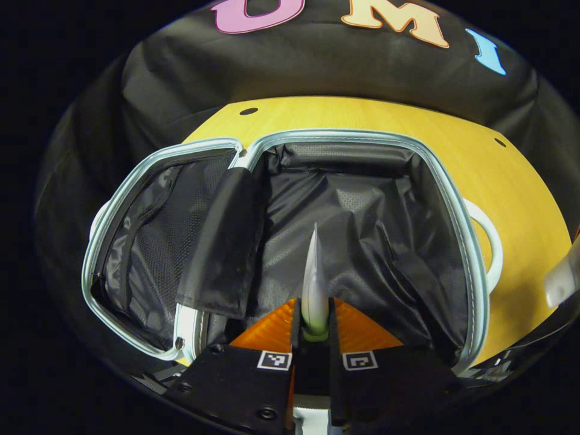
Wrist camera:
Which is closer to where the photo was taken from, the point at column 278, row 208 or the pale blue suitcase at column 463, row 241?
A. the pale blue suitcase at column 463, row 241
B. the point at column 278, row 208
A.
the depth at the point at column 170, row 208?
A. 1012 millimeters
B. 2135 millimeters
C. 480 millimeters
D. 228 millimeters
D.
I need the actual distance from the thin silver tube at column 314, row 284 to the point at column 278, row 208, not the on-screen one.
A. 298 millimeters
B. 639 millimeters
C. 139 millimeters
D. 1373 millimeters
C.
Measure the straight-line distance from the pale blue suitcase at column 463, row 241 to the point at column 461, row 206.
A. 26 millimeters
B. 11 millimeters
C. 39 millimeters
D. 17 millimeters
C.
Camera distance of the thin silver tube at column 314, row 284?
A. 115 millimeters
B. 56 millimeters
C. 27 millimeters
A.
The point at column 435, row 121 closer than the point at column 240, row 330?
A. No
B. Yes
A.
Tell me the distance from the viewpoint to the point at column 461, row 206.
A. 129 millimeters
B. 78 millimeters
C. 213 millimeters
A.
